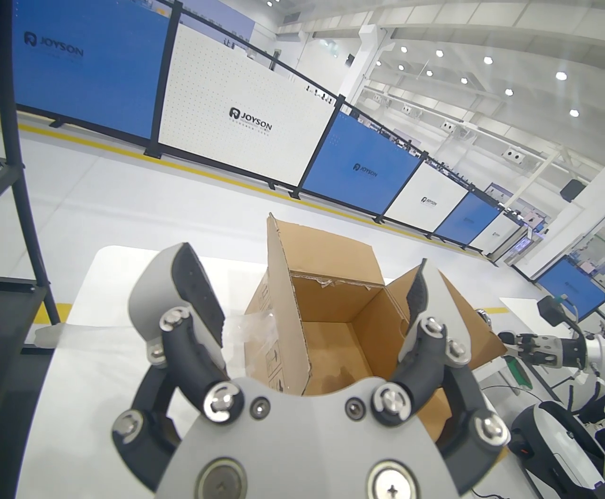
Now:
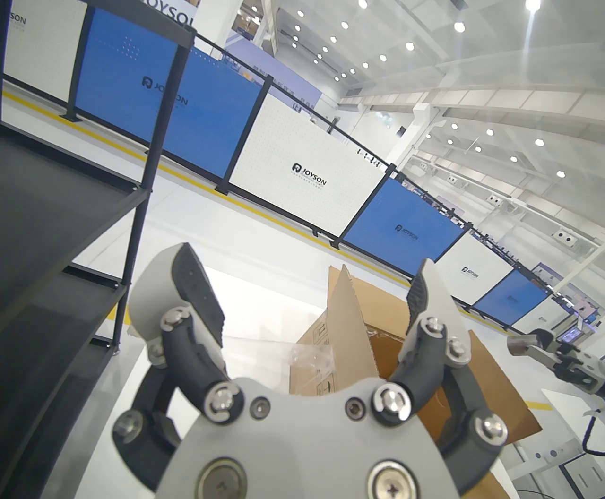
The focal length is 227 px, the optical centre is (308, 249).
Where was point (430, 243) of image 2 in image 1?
[390, 178]
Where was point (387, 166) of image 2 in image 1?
[337, 100]
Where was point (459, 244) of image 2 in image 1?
[417, 174]
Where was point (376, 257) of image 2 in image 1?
[339, 202]
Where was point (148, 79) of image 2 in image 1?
[31, 34]
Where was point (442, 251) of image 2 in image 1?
[401, 184]
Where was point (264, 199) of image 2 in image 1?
[207, 157]
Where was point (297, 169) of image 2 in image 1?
[235, 115]
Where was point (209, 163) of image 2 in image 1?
[130, 123]
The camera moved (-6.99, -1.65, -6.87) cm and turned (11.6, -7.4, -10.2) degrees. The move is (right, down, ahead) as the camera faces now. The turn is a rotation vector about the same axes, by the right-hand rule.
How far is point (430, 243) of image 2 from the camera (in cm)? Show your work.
In image 1: (390, 178)
Lens distortion: small
Without the rotation = (390, 178) rotated by (-11.6, 7.4, 10.2) degrees = (429, 242)
Parallax in x = 429 − 430 = -1 px, too small to triangulate
Estimated depth ≈ 303.4 cm
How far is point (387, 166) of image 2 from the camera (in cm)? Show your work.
In image 1: (337, 100)
Lens distortion: small
Without the rotation = (337, 100) rotated by (-11.6, 7.4, 10.2) degrees = (383, 164)
Parallax in x = 383 − 387 = -4 px, too small to triangulate
Estimated depth ≈ 242.6 cm
